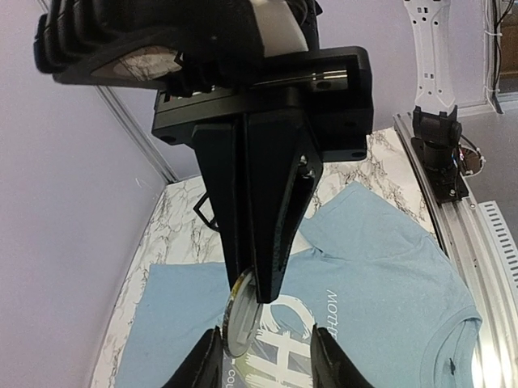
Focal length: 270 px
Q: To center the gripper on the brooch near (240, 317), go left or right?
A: left
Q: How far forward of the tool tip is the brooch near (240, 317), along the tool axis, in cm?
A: 1.1 centimetres
